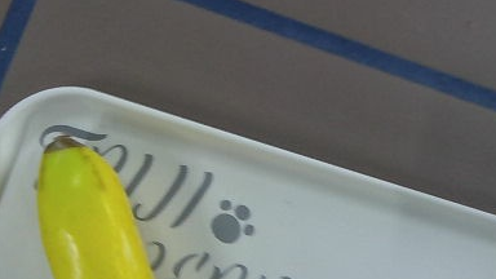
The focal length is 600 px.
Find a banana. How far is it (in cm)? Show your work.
Location: (93, 246)
Edge pixels: (54, 278), (145, 257)
Size in pixels = √((145 - 54)² + (278 - 257)²) = 93 px
Real size ≈ 3.5 cm
Distance = focal length × real size / size in pixels = 600 × 3.5 / 93 = 22.6 cm
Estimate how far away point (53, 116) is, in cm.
26.6
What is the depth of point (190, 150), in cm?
27.5
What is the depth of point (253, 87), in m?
0.286
